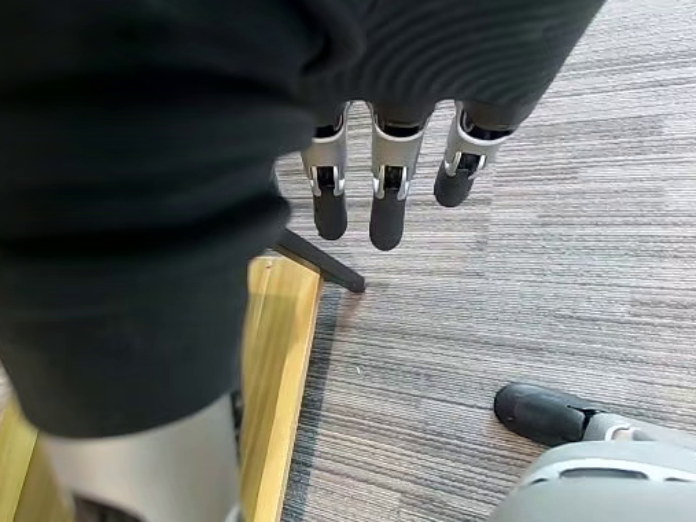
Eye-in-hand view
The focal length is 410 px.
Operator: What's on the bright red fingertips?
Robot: The fingertips are black, not red.
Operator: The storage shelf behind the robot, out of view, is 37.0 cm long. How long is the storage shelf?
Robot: 37.0 cm
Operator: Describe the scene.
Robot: A robot hand with black-tipped, silver-grey fingers is seen close up above a grey streaked floor. A large dark, ridged part fills the upper left, with a pale cylindrical section below it. A yellowish wooden piece and a dark bar are partly visible beside it.
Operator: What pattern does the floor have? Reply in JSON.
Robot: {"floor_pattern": "fine grey streaks"}
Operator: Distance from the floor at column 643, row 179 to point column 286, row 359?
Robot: 51.8 centimetres.
